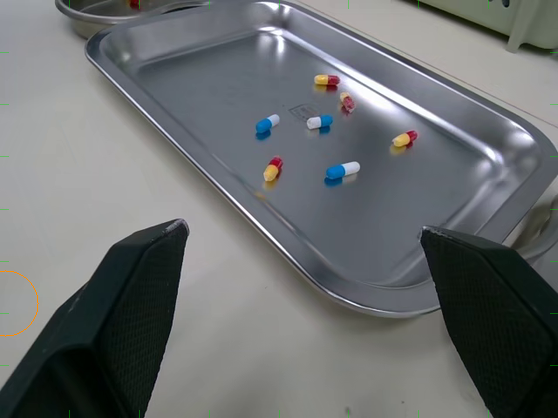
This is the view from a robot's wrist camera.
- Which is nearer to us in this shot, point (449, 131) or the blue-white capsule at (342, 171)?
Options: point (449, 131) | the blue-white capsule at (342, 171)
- the blue-white capsule at (342, 171)
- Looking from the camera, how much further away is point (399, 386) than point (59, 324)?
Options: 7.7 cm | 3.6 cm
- 7.7 cm
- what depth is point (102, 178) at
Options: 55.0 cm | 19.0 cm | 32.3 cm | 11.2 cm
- 19.0 cm
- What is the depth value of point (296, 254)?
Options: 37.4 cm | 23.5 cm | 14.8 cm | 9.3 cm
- 14.8 cm
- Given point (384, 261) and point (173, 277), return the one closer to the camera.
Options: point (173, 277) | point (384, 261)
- point (173, 277)
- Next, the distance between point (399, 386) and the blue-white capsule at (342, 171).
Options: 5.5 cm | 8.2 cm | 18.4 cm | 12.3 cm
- 12.3 cm
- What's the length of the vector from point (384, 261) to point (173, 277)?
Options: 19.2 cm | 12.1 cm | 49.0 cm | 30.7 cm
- 12.1 cm
